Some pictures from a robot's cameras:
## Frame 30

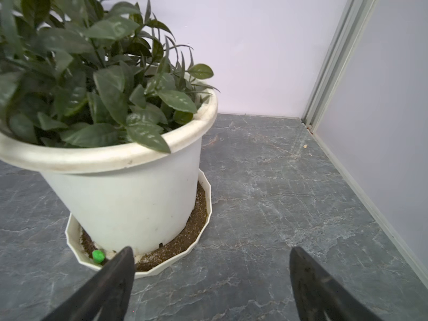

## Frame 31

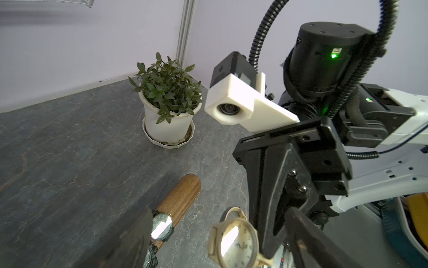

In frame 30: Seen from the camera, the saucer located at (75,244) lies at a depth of 18.2 cm.
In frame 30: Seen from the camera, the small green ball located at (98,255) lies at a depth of 18.2 cm.
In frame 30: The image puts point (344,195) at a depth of 29.2 cm.
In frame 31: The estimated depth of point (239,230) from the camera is 9.4 cm.
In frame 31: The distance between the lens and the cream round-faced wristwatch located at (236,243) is 9.2 cm.
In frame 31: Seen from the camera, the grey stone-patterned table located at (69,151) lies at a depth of 36.9 cm.
